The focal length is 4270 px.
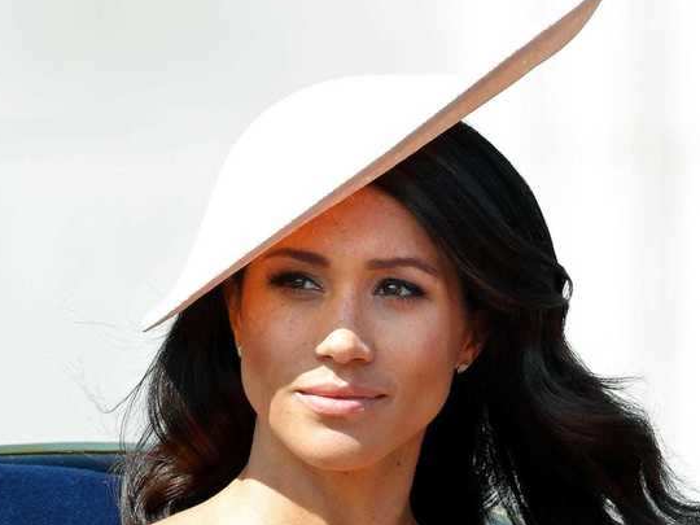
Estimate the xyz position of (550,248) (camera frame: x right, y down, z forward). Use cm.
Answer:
(29, -2, 620)

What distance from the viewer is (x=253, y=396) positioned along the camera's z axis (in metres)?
5.94

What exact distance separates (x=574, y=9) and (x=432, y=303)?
1.67 feet

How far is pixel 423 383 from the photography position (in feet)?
19.5

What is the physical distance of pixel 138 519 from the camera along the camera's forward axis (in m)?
6.69

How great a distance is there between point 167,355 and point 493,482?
809 mm

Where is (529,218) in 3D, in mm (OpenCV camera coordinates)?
(257, -63, 6120)

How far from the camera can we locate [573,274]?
33.0 ft

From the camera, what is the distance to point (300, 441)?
5.77 m

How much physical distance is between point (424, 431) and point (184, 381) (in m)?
0.38

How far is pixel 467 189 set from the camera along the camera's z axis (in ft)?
19.5

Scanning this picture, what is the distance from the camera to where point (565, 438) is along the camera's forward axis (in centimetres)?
658

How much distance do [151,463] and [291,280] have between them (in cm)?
84

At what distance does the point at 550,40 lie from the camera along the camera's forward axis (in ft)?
18.8

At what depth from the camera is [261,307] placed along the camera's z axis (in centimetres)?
587

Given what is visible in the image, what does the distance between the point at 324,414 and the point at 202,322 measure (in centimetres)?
60

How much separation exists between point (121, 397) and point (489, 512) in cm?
231

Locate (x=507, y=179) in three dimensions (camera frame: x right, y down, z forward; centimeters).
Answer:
(22, -12, 607)
